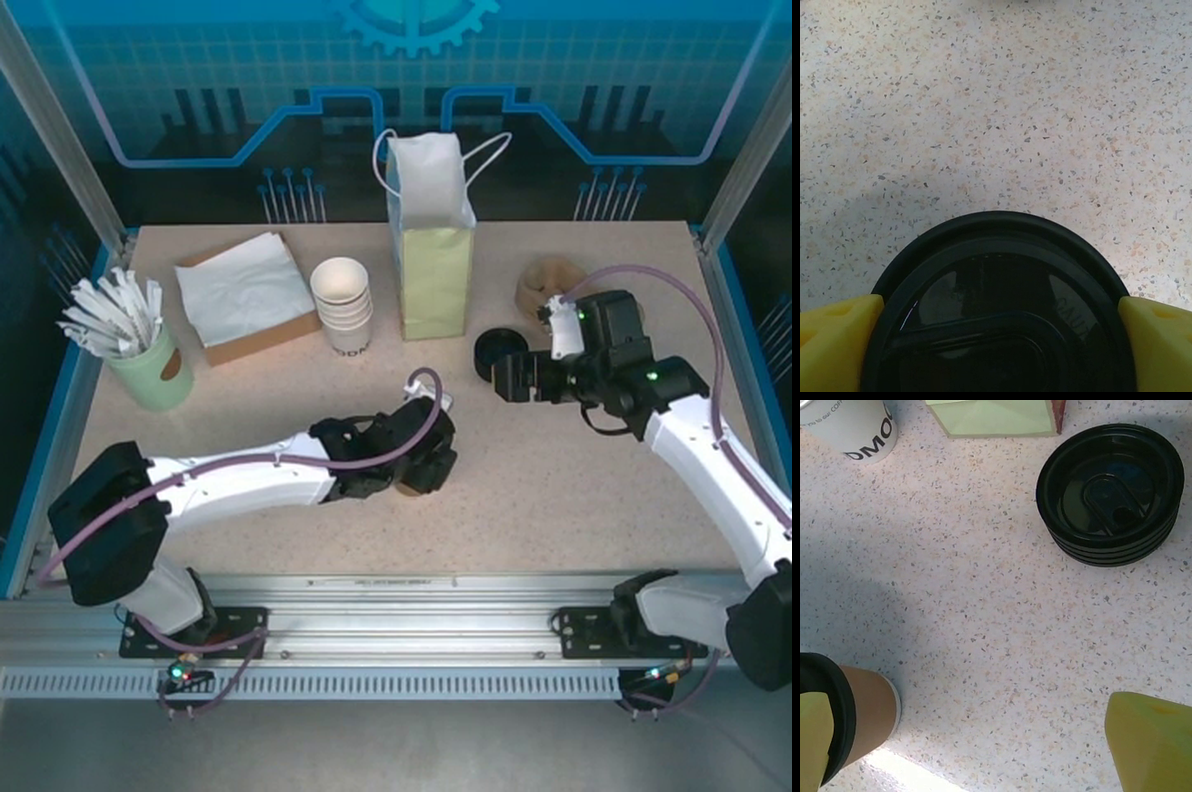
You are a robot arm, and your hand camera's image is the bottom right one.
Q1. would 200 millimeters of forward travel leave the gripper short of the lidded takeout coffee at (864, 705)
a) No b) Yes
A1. a

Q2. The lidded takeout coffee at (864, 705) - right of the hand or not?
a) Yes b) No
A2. b

